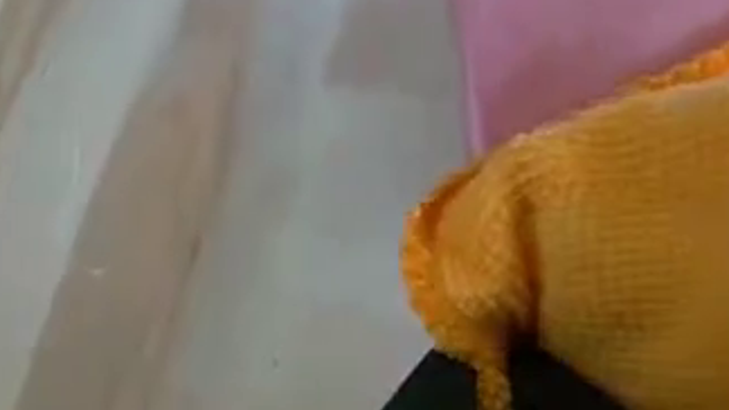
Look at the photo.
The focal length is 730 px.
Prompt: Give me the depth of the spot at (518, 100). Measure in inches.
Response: 5.5

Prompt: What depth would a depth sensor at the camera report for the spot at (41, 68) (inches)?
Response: 6.9

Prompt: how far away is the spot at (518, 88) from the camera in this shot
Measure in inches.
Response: 5.5

